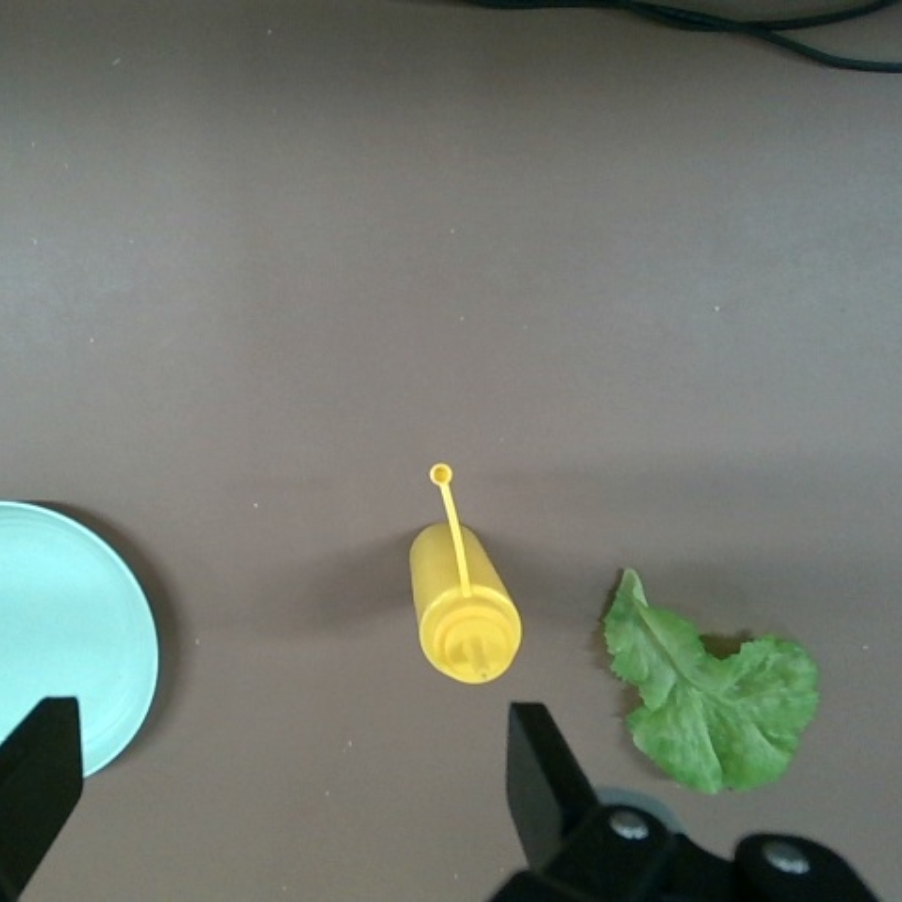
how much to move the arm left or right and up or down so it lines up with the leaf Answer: 259 mm to the right, 151 mm down
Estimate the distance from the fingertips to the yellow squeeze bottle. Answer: about 178 mm
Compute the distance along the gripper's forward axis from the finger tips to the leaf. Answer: about 291 mm
